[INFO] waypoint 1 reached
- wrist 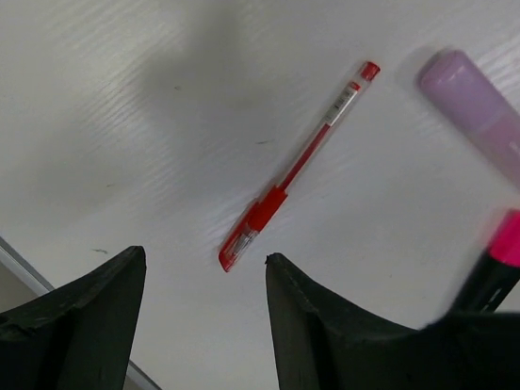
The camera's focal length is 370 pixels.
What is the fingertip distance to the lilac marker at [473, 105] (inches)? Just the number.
6.4
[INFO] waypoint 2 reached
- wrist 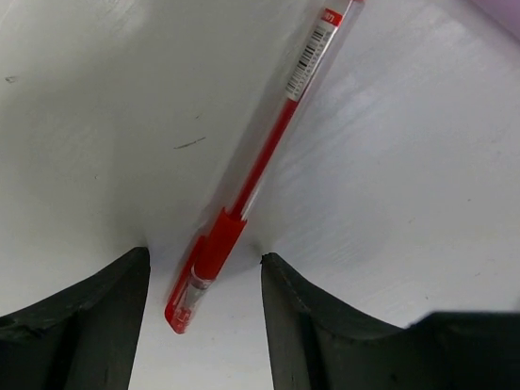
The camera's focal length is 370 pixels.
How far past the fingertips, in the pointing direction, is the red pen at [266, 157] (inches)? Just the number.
0.6
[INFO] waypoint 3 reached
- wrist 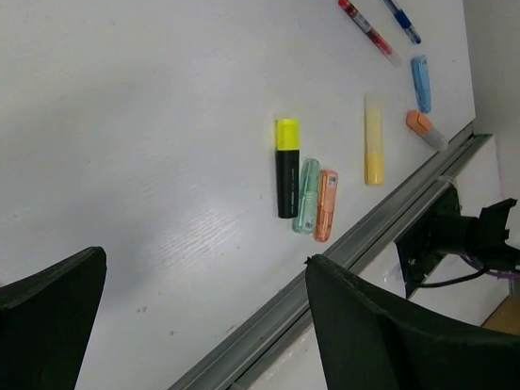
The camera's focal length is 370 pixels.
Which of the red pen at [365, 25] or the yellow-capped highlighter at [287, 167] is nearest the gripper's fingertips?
yellow-capped highlighter
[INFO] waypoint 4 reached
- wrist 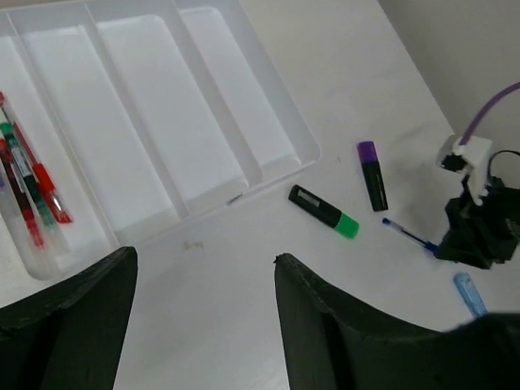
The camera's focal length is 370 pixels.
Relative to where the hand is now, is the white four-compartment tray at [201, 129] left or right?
left
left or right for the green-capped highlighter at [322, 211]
right
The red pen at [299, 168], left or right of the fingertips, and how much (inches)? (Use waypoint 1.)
right: 2.1
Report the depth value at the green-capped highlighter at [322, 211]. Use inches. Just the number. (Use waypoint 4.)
18.8
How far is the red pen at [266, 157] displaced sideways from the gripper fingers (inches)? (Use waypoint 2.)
right: 0.9
